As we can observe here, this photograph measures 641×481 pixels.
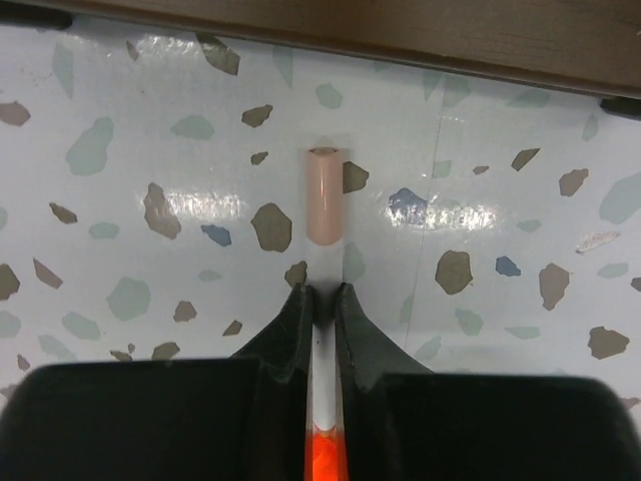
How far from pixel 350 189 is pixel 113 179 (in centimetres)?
8.3

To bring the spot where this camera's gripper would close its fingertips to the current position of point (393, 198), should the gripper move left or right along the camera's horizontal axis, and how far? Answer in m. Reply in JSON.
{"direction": "right", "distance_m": 0.024}

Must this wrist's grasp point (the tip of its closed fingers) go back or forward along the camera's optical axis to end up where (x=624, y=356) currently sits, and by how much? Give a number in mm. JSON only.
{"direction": "forward", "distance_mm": 20}

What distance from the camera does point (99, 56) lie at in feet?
0.399

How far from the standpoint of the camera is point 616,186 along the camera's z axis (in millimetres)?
139

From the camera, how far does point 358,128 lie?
131 mm

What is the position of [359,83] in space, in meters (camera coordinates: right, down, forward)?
(0.010, -0.052, 0.125)

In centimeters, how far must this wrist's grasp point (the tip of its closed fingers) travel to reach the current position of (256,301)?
2.8

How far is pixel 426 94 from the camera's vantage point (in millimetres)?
127

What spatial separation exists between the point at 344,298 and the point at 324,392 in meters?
0.063

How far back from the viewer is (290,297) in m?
0.130

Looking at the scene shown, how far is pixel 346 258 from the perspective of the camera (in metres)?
0.150

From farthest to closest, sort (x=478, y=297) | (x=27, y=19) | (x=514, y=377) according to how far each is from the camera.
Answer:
(x=478, y=297) → (x=27, y=19) → (x=514, y=377)

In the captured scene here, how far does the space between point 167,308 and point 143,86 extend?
0.272 feet

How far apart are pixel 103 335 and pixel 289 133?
11.5 cm

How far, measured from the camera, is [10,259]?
149 mm

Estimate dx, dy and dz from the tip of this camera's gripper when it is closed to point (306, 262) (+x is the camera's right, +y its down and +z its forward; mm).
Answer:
(-7, -12, 1)

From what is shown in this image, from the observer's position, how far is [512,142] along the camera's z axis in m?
0.133

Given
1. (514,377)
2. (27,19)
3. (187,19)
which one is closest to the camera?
(514,377)

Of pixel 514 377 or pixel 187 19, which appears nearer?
pixel 514 377

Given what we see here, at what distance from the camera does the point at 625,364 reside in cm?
17.1

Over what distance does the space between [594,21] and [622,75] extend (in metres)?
0.014

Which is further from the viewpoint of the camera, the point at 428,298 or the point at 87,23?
the point at 428,298

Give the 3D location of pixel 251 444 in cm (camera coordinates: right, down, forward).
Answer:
(-0.8, 2.1, 4.2)

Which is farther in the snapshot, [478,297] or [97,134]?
[478,297]

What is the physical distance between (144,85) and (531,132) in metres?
0.128

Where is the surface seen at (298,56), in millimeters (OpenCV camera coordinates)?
(-9, -59, 122)
